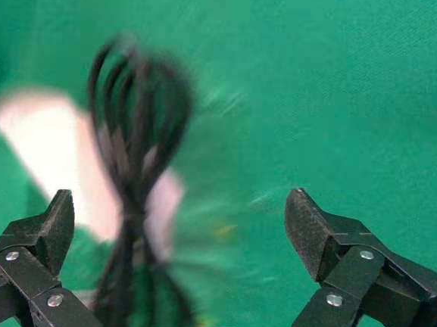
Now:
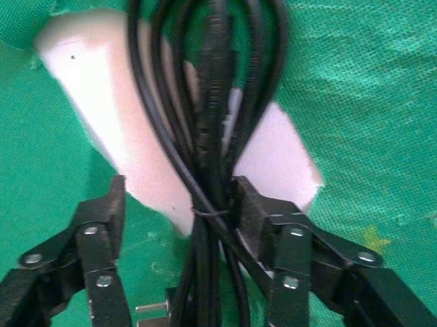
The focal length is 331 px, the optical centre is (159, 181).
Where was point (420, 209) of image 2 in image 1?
[249, 199]
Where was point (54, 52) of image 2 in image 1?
[2, 115]
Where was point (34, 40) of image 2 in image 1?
out of view
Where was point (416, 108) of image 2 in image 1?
[231, 132]
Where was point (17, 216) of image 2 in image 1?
out of view
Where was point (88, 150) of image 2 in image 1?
[30, 183]
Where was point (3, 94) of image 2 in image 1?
out of view
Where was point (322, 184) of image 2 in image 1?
[186, 189]
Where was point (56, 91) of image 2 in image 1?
[5, 142]
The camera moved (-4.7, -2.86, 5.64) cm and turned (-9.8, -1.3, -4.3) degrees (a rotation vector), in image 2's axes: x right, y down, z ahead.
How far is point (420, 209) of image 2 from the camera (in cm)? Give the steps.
In image 1: (249, 199)
Lens distortion: small
Without the rotation = (249, 199) rotated by (9.8, 1.3, 4.3) degrees = (258, 149)
Shift in x = 258 - 420 = -162 px
Pixels from centre = 258 - 159 = 99 px
Depth = (focal length · move right - pixels from centre · move ahead) / shift = (331 · (-4.7) - 99 · 5.64) / (-162) = (-1555.7 - 558.36) / (-162) = -2114.06 / (-162) = 13.0 cm
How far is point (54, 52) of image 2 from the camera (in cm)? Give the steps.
In image 1: (2, 115)
Lens distortion: small
Without the rotation = (2, 115) rotated by (9.8, 1.3, 4.3) degrees = (11, 42)
Shift in x = 11 - 54 = -43 px
Pixels from centre = 11 - 159 = -148 px
Depth = (focal length · move right - pixels from centre · move ahead) / shift = (331 · (-4.7) - (-148) · 5.64) / (-43) = (-1555.7 - (-834.72)) / (-43) = -720.98 / (-43) = 16.8 cm
